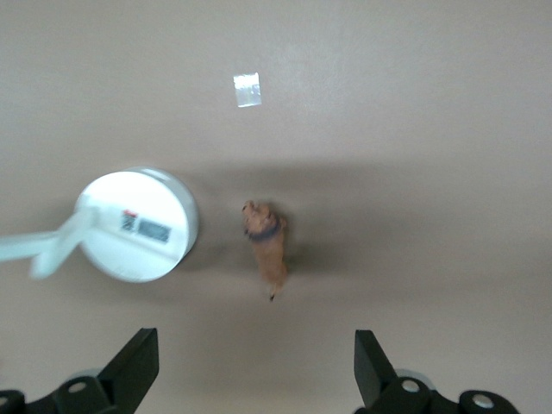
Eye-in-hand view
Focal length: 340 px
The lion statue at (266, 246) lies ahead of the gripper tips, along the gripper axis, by 14.6 centimeters.
